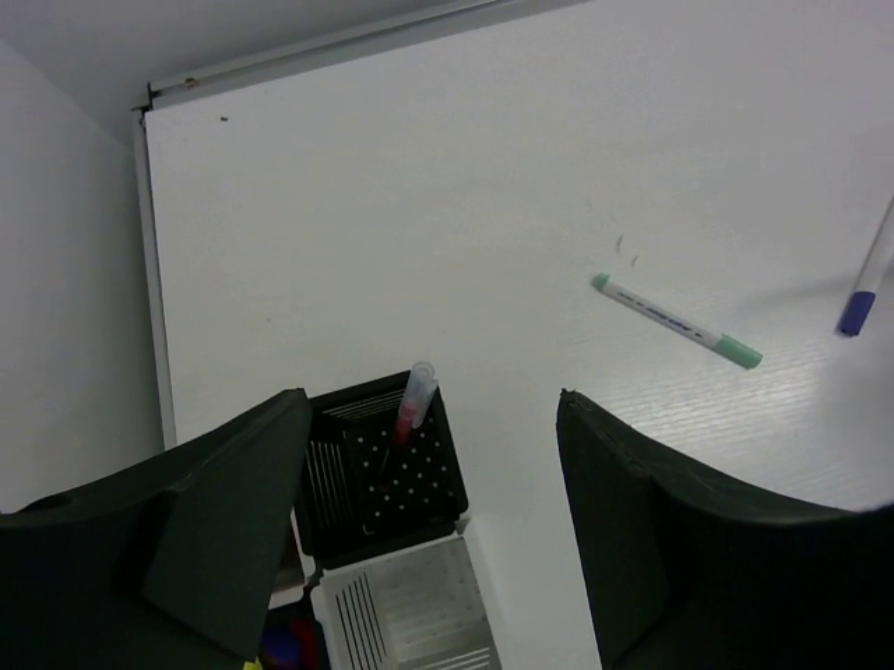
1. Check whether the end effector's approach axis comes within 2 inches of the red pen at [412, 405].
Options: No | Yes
No
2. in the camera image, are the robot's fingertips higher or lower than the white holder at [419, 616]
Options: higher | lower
higher
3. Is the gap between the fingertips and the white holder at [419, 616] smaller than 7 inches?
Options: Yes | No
No
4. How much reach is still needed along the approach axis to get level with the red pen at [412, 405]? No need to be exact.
3 inches
